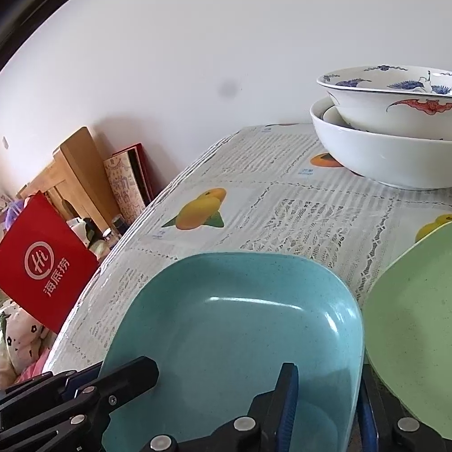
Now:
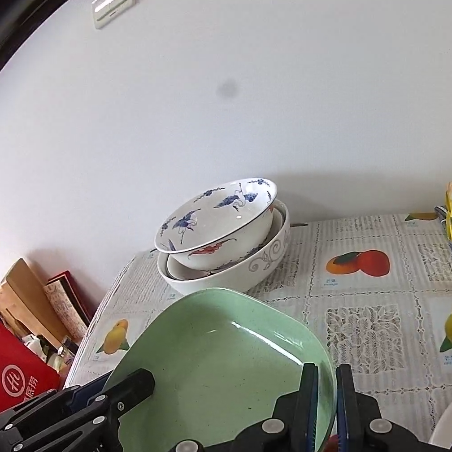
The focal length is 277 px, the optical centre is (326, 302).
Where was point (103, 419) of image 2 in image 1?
on the gripper
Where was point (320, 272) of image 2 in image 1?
out of view
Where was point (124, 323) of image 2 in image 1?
[220, 192]
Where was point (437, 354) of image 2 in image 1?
out of view
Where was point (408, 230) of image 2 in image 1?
out of view
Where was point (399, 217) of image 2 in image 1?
out of view
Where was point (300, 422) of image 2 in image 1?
on the gripper
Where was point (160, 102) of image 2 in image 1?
out of view
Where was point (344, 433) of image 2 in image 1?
on the gripper
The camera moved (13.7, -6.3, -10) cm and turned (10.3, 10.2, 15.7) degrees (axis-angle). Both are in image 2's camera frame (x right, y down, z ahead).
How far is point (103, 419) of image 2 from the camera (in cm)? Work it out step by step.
Same point in image 1: it moves with the camera, so can't triangulate
Estimated depth ≈ 9.8 cm
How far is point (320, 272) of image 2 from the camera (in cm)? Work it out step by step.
Same point in image 1: out of view, so can't triangulate
Estimated depth ≈ 35.8 cm
